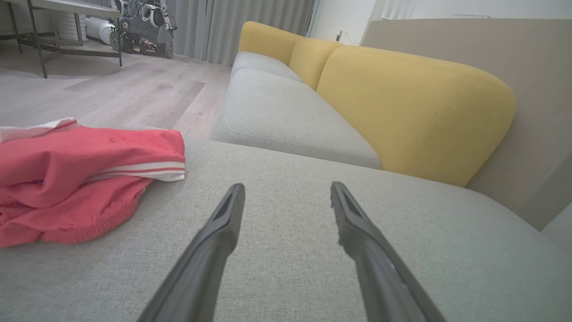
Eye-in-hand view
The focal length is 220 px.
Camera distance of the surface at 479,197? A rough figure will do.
59 cm.
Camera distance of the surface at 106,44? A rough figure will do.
248 cm.
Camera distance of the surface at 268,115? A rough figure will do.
70 cm.
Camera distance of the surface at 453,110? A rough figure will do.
61 cm.
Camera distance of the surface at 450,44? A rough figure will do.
94 cm.
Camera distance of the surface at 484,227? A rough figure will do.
42 cm.
